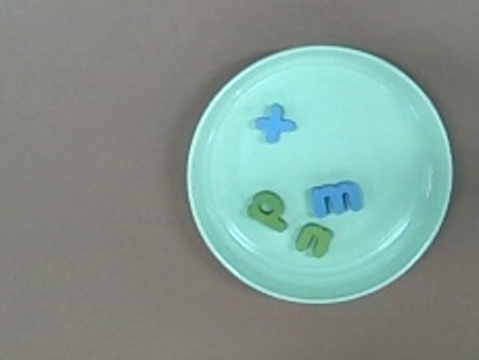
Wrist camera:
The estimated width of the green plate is 19.9 cm.
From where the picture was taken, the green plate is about 63.1 cm away.
